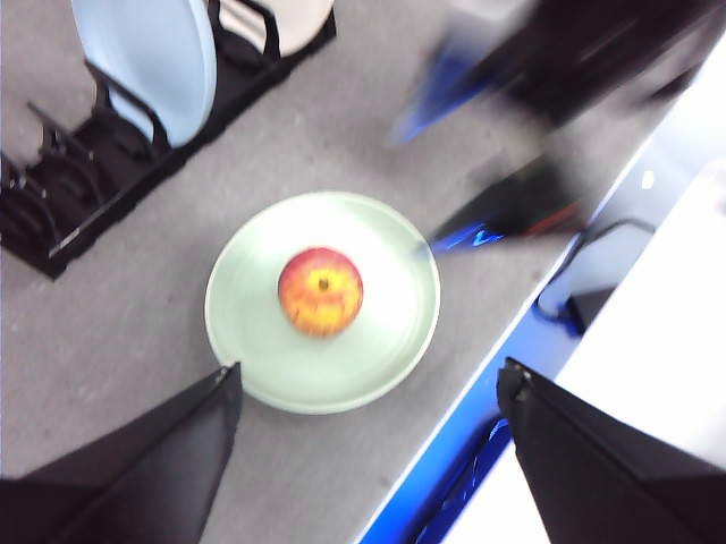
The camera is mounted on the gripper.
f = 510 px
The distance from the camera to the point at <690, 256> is 456mm.
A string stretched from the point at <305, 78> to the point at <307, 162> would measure 113mm.
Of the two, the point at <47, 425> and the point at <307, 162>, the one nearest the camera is the point at <47, 425>.
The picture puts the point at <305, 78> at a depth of 573mm.
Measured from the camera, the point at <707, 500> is 64mm away.
